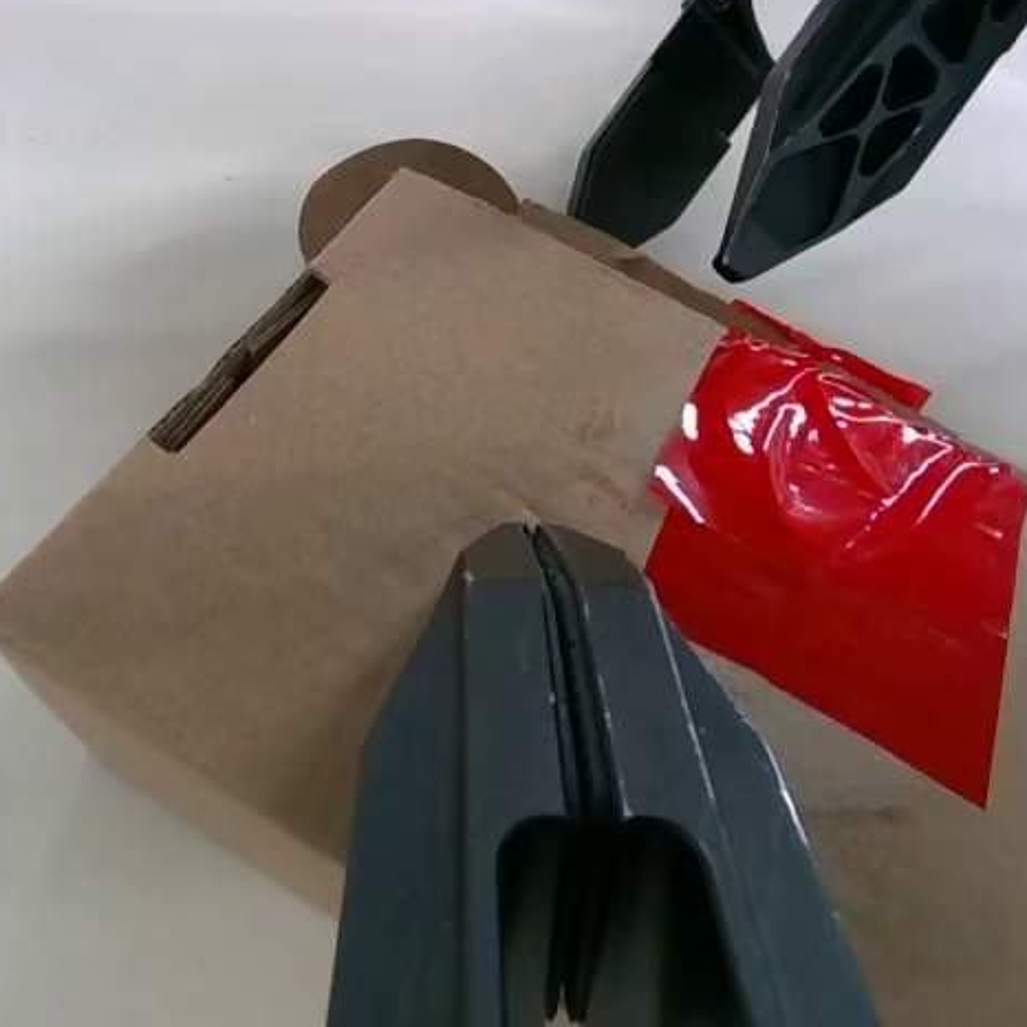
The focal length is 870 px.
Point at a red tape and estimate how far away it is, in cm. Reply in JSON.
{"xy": [834, 552], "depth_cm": 10.6}
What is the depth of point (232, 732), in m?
0.09
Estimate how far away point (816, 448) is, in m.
0.11
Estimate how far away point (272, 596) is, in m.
0.09
